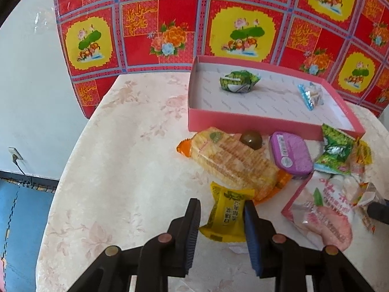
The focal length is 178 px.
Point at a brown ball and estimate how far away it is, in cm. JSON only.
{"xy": [251, 140], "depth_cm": 18.9}
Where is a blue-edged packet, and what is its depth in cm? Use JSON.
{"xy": [310, 95], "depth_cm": 27.1}
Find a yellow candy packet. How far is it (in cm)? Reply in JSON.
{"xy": [228, 214], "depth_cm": 11.0}
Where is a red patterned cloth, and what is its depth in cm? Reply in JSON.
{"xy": [227, 18], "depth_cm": 22.8}
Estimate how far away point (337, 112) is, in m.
0.284
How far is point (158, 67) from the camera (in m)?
0.291
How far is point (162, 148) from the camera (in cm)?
18.5
